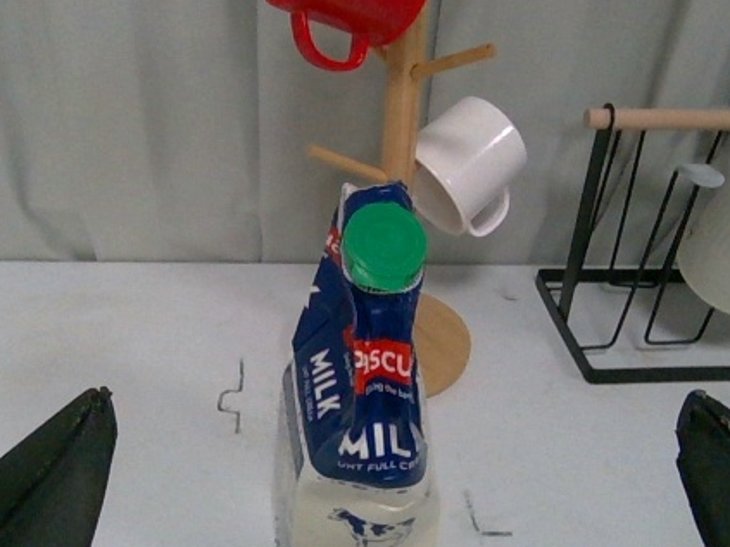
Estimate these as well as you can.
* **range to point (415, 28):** 38 centimetres
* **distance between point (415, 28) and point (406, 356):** 21 centimetres
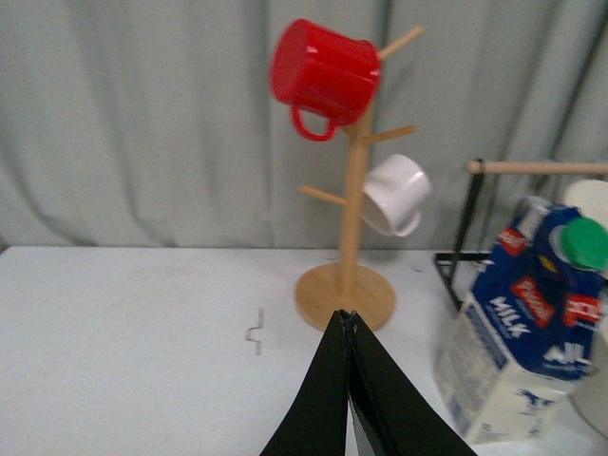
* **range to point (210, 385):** 38 centimetres
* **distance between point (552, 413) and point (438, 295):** 21 centimetres
